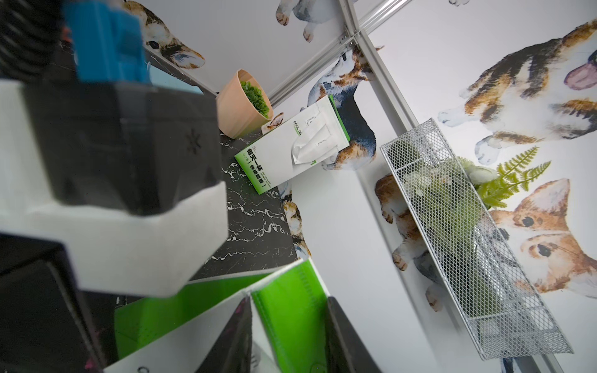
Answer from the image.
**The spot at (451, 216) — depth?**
0.376 m

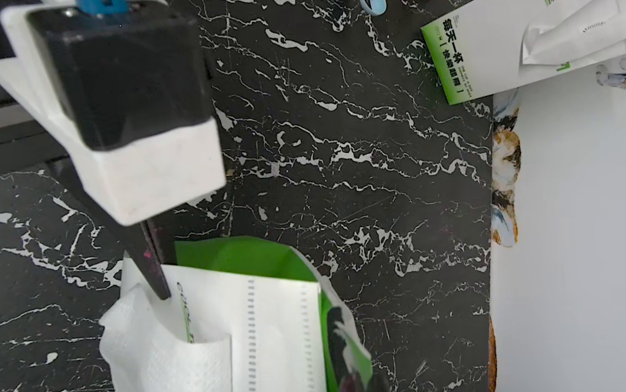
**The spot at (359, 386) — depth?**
0.090 m

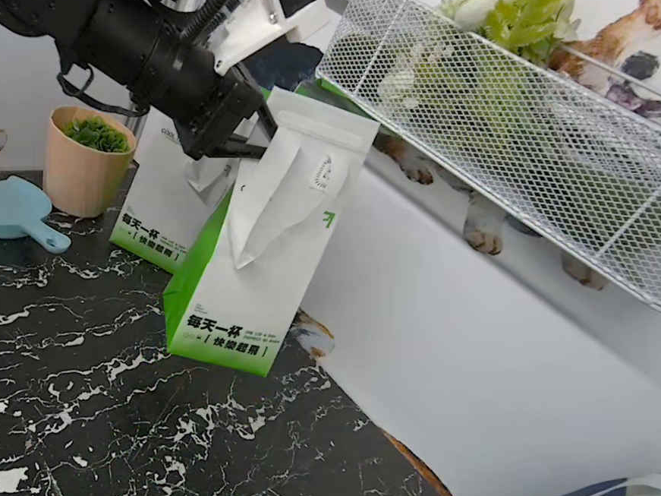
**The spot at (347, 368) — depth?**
0.776 m

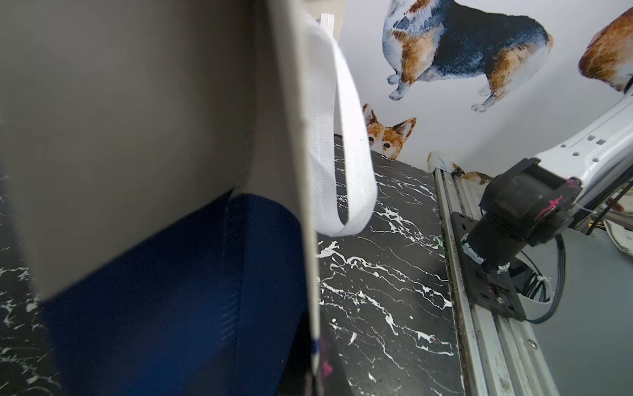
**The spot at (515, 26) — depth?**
0.465 m

